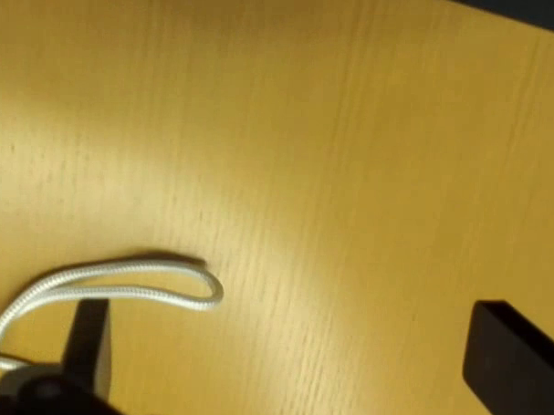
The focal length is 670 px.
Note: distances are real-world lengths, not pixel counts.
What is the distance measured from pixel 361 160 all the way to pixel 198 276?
4.23 inches

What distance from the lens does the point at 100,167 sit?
329mm

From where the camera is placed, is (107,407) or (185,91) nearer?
(107,407)

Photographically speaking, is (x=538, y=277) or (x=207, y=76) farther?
(x=538, y=277)

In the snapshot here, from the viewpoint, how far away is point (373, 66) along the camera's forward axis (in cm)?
35.8

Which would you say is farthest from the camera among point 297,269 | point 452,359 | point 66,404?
point 452,359

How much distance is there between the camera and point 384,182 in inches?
15.00

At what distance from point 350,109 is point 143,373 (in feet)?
0.604

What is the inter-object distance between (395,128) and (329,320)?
0.116 metres

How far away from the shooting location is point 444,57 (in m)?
0.370

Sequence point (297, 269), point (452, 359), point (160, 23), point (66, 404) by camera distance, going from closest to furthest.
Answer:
1. point (66, 404)
2. point (160, 23)
3. point (297, 269)
4. point (452, 359)

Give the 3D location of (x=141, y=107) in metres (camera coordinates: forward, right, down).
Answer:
(0.326, -0.067, -0.050)

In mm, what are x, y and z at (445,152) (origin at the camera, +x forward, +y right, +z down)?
(387, 90, -30)

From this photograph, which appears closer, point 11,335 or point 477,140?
point 11,335

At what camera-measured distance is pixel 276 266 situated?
0.377 m

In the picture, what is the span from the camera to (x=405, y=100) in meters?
0.370

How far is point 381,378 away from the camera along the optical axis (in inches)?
16.69

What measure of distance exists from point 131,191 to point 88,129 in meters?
0.040

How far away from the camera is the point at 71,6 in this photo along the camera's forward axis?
0.302 metres

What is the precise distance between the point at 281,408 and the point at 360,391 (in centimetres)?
5.0

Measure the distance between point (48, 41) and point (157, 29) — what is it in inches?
2.03

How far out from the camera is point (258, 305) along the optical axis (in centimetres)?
38.2

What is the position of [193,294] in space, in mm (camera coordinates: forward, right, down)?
(365, -46, 48)
